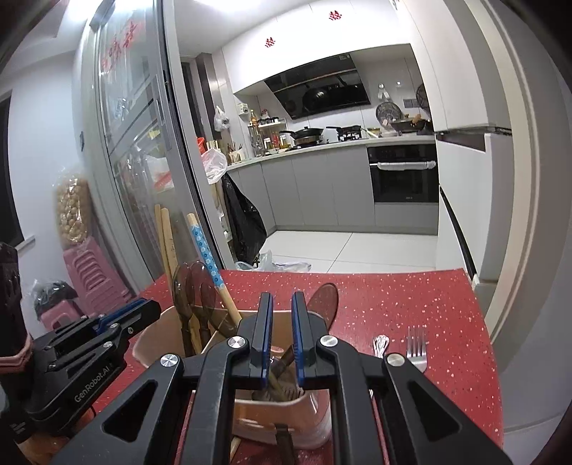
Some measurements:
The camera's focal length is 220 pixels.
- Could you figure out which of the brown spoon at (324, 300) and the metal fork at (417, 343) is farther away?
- the metal fork
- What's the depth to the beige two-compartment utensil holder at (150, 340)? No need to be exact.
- approx. 0.16 m
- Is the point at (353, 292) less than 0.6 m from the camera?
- yep
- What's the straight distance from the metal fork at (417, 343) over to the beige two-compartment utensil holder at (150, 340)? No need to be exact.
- approx. 0.29 m
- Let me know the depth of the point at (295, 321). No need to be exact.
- approx. 0.10 m
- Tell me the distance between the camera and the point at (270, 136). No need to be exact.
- approx. 2.22 m
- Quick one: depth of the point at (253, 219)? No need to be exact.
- approx. 0.95 m
